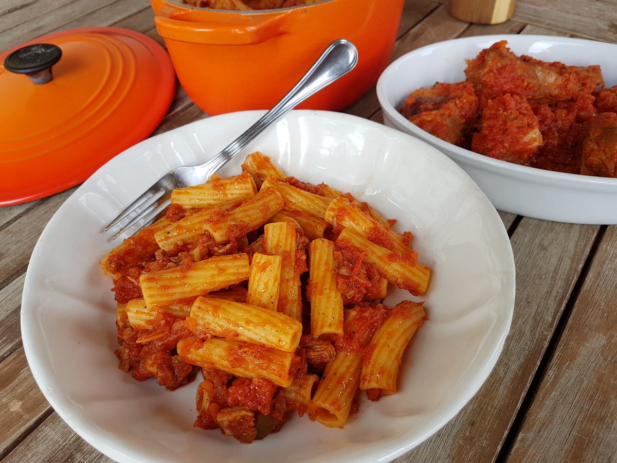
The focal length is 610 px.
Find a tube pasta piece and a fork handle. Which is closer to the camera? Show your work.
Tube pasta piece: pixel (238, 358), depth: about 27.9 cm
Fork handle: pixel (294, 96), depth: about 37.3 cm
Comparison: 27.9 < 37.3
Closer: tube pasta piece
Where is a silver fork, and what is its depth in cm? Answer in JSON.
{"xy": [199, 174], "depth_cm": 36.7}
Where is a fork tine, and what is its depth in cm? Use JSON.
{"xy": [136, 204], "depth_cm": 34.9}
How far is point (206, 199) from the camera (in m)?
0.350
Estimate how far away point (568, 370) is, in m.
0.301
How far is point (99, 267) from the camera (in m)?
0.328
